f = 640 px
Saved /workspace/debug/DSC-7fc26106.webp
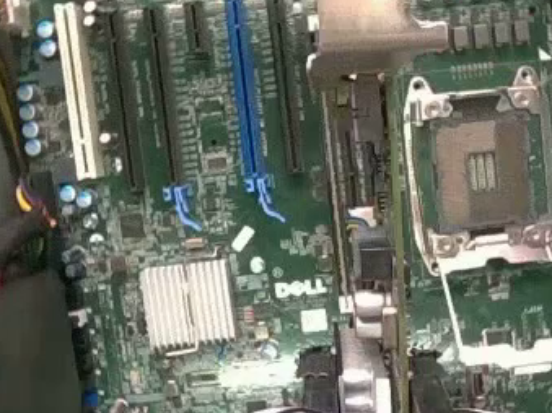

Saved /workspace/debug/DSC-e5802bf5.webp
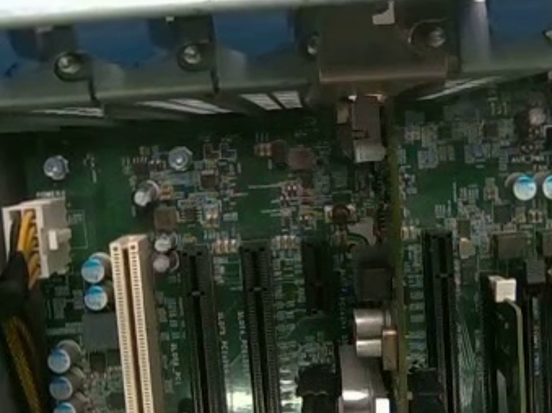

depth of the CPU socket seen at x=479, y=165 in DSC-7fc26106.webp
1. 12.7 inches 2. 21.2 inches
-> 1.
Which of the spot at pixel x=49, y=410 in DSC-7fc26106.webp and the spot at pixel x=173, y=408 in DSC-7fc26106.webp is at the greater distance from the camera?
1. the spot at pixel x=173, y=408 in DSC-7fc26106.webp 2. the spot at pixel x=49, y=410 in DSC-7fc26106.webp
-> 1.
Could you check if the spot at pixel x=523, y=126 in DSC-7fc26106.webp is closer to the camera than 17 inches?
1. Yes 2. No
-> 1.
